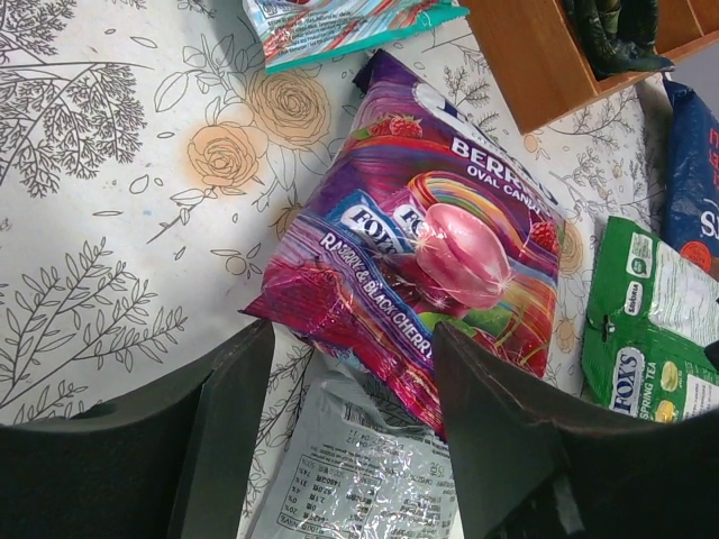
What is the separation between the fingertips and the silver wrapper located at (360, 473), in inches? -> 2 in.
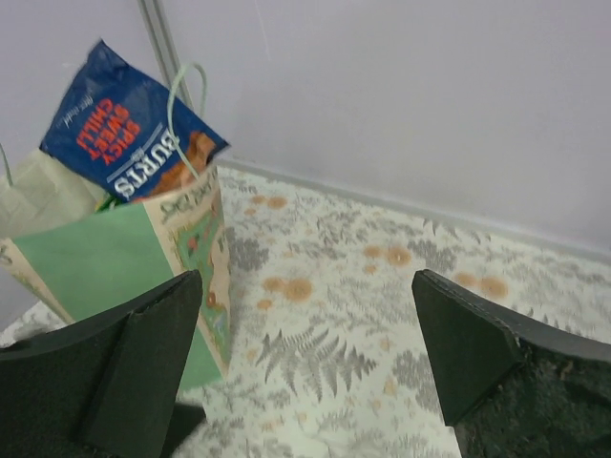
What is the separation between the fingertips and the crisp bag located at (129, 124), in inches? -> 12 in.
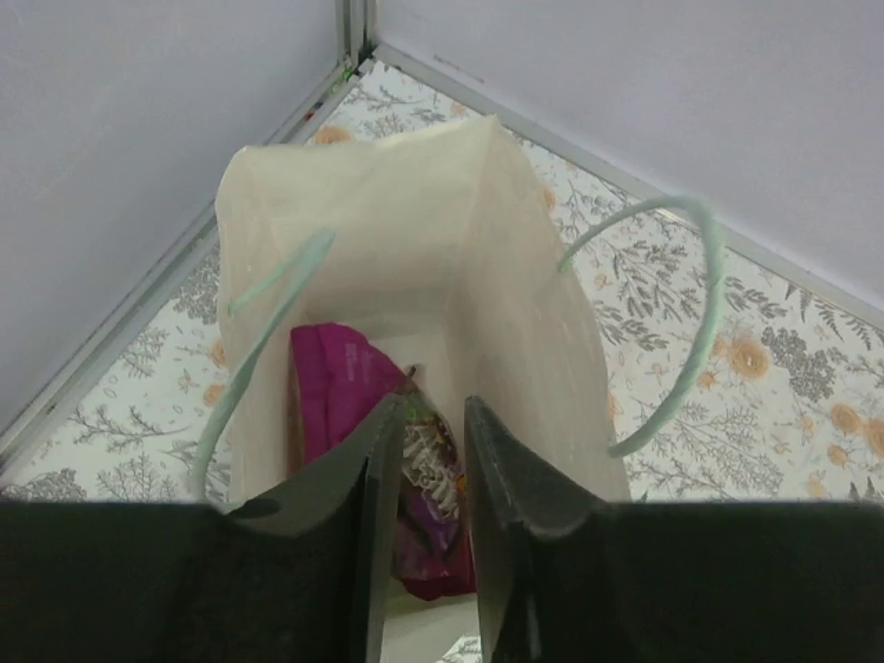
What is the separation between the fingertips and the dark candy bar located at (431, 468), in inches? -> 8 in.
